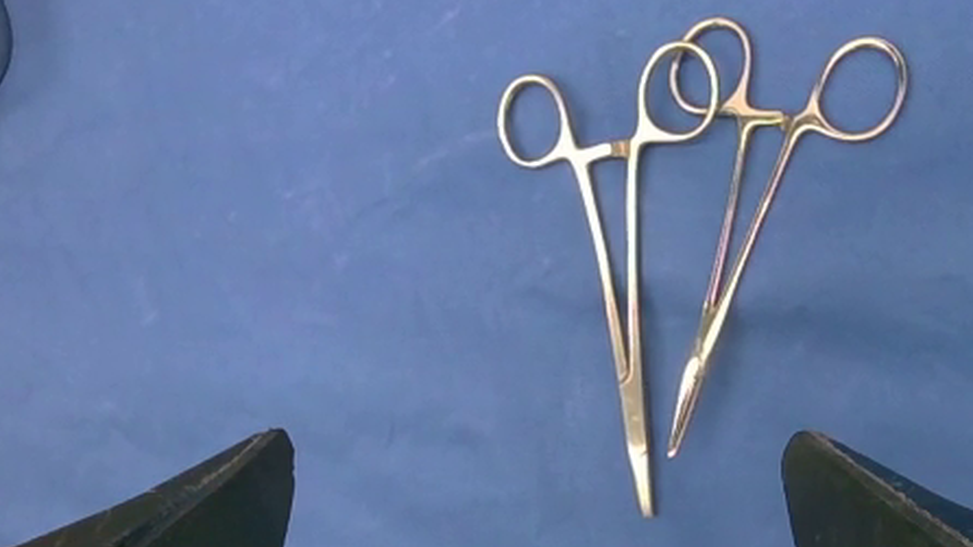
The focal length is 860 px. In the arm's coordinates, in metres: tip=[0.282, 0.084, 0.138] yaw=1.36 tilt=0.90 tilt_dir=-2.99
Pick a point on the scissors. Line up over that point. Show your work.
Scissors: at (627, 345)
Going straight down, the gripper lands at: (698, 391)
Error right in the picture ≈ -0.022 m
Error up in the picture ≈ 0.014 m
Picture right, in the arm's axes = (cos(yaw), sin(yaw)) = (cos(1.36), sin(1.36)) = (0.209, 0.978)
Picture up, in the arm's axes = (-sin(yaw), cos(yaw)) = (-0.978, 0.209)
Move = error right × picture right + error up × picture up = -0.022 × (0.209, 0.978) + 0.014 × (-0.978, 0.209) = (-0.018, -0.019) m
Target = tip + move = (0.282, 0.084) + (-0.018, -0.019) = (0.264, 0.065) m
Distance to move = √((-0.018)² + (-0.019)²) = 0.026 m
Already lined up (within 0.02 m)? 0.026 ≥ 0.02, so no
